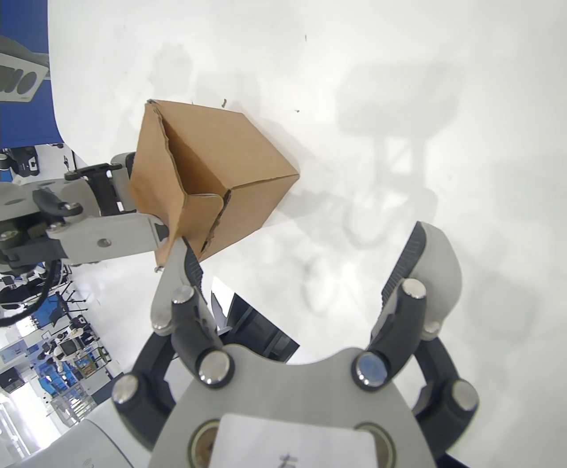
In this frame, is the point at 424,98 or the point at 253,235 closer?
the point at 424,98

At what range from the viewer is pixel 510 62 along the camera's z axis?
9.9cm

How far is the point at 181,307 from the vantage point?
0.250 ft

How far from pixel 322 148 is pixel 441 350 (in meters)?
0.138

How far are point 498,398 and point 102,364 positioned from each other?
20.112 ft

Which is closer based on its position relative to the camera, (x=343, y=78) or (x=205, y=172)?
(x=205, y=172)

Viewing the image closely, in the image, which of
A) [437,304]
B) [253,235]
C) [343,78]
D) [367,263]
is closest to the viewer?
[437,304]

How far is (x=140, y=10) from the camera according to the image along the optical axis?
20.0 cm

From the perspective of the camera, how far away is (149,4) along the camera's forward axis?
0.630 feet

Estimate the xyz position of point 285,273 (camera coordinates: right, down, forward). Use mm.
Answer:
(-5, 51, 221)

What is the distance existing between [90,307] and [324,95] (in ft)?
15.732

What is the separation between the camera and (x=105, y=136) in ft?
0.993

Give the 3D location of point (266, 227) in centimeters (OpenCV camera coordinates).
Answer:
(-2.3, 0.4, 21.2)

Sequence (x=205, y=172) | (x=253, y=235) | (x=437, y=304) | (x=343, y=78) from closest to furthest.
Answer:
(x=437, y=304)
(x=205, y=172)
(x=343, y=78)
(x=253, y=235)

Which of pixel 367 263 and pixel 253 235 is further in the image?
pixel 253 235

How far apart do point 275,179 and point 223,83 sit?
112 mm

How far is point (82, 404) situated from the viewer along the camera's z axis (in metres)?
3.752

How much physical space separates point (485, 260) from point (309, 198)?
127mm

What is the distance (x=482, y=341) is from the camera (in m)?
0.150

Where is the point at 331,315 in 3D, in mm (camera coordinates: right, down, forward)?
(41, 92, 211)

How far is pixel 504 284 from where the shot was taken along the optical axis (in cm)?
13.3

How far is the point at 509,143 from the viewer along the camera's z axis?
0.364ft

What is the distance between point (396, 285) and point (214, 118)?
0.150 metres
